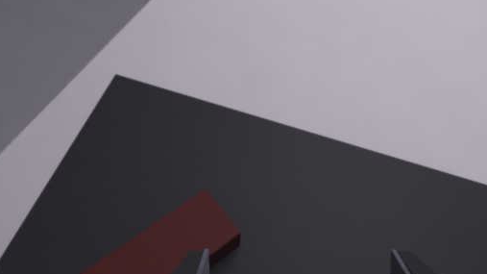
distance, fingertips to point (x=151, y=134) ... 28.2 cm
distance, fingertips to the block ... 19.5 cm
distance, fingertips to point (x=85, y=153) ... 29.4 cm
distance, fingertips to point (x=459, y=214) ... 27.8 cm
